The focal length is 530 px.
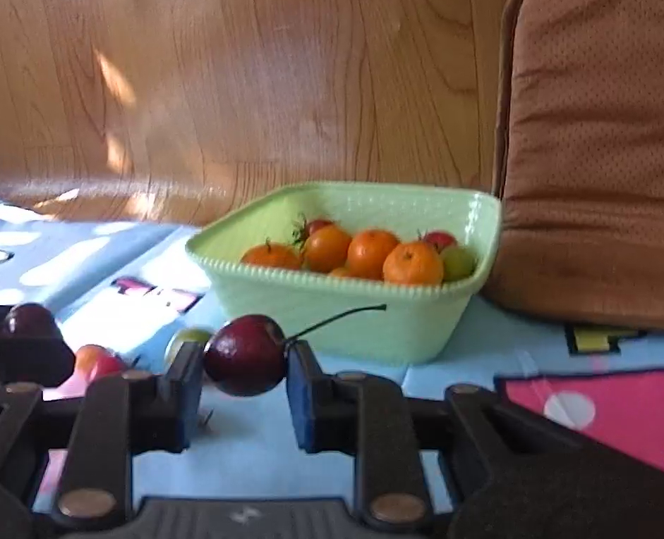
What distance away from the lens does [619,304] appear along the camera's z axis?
0.290 metres

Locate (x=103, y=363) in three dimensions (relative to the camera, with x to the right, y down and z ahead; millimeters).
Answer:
(-116, 50, 250)

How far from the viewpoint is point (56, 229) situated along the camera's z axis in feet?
1.616

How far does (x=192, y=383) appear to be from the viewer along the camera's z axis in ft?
0.372

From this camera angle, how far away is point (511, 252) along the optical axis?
14.72 inches

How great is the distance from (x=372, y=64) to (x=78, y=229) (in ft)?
1.073

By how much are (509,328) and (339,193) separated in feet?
0.589

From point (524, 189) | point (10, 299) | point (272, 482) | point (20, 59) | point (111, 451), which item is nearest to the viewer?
point (111, 451)

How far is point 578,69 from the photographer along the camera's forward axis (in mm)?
351

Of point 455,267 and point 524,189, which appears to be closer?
point 455,267

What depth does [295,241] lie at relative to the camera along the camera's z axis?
0.399m

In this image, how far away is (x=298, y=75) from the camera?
1.431 feet

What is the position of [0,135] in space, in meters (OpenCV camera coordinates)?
(-0.431, -0.174, 0.576)

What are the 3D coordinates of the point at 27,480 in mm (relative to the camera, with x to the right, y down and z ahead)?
(-45, 34, 67)

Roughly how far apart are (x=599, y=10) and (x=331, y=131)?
256mm

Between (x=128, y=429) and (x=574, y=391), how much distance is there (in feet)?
0.745

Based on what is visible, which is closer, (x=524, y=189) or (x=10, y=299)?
(x=10, y=299)

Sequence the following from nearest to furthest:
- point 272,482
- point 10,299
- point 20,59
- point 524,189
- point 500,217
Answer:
point 272,482, point 500,217, point 10,299, point 524,189, point 20,59

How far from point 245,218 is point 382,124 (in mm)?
159

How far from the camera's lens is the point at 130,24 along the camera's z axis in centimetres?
44.9

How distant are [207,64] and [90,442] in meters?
0.440

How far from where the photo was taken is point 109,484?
0.060 meters

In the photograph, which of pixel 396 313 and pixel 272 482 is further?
pixel 396 313
